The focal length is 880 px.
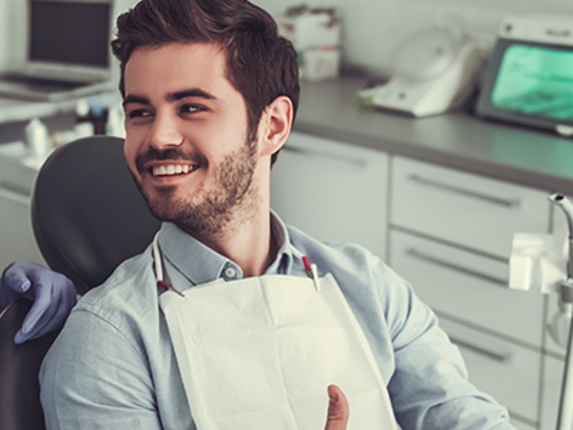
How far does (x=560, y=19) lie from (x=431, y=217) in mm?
682

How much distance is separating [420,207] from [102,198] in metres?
1.19

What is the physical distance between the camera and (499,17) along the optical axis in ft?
9.21

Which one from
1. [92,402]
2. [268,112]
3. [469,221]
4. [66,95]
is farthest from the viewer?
[66,95]

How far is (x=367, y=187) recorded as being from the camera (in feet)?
7.98

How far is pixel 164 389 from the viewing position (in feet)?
3.52

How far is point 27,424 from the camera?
105 centimetres

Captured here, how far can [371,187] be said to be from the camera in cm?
242

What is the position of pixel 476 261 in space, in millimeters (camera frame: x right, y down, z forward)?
(470, 117, 2266)

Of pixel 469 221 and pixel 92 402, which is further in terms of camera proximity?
pixel 469 221

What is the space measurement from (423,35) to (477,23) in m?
0.23

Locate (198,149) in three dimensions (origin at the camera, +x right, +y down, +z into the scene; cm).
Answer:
(-11, -8, 113)

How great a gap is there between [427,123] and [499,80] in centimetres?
24

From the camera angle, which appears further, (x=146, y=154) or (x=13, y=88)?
(x=13, y=88)

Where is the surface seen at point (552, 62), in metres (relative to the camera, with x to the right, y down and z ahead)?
(0.71, -0.41, 2.48)

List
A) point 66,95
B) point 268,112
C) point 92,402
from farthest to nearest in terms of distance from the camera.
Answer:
point 66,95 → point 268,112 → point 92,402

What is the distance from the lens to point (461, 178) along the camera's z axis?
7.26 feet

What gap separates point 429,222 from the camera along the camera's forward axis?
2333 millimetres

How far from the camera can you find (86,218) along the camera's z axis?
128 cm

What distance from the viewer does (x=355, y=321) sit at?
3.92ft

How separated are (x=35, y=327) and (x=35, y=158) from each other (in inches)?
55.5

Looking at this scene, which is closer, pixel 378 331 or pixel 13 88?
pixel 378 331

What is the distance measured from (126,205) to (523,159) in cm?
112
